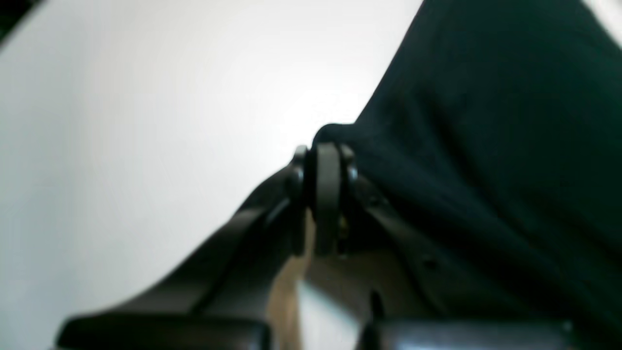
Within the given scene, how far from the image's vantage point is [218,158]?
0.168m

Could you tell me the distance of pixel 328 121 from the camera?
188 mm

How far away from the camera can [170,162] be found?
6.41 inches

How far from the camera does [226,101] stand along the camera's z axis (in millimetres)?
181

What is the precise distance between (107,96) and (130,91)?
0.046 feet

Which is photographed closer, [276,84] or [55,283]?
[55,283]

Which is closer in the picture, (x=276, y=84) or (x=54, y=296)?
(x=54, y=296)

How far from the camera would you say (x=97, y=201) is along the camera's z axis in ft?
0.494

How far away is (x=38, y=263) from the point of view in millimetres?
137

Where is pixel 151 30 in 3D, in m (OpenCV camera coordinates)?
(-0.120, -0.107, 0.190)

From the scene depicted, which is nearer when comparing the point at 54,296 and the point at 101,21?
the point at 54,296

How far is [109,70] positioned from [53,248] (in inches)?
4.57

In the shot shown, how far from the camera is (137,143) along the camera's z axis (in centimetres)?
16.4

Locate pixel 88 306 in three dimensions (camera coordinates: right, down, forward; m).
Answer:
(-0.119, 0.067, 0.135)

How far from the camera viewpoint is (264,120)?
0.181 meters

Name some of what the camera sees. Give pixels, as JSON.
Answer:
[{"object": "T-shirt", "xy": [486, 121]}]

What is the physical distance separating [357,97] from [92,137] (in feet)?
0.576
